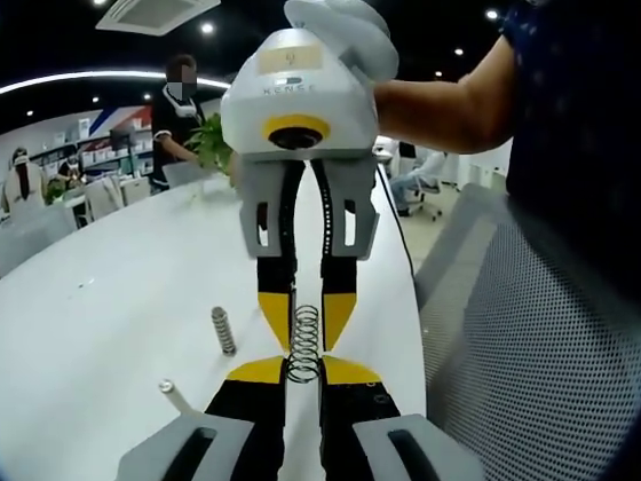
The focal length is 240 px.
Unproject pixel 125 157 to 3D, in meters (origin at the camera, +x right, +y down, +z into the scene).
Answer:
(-3.081, -1.346, 2.759)

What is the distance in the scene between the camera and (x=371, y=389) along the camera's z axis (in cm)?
7.6

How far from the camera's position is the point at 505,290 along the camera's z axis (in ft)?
0.594

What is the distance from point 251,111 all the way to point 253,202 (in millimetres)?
68

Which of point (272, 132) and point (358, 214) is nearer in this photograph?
point (272, 132)

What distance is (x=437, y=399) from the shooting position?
0.657 ft

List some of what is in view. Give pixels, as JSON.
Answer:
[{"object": "spring", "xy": [305, 341]}]

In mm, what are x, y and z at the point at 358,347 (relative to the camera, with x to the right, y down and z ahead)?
(41, 113, 237)

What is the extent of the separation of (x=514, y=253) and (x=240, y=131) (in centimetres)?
25.0

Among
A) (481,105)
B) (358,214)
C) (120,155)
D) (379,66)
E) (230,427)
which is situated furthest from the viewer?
(120,155)

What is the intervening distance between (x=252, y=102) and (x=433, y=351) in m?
0.313

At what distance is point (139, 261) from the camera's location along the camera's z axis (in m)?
0.402

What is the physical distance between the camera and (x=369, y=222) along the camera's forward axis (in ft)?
0.466

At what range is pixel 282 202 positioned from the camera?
0.465 feet

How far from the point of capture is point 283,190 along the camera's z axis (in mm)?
141

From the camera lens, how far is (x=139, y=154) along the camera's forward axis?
309.2 cm

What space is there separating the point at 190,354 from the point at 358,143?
25.4 centimetres

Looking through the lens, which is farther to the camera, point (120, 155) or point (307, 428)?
point (120, 155)
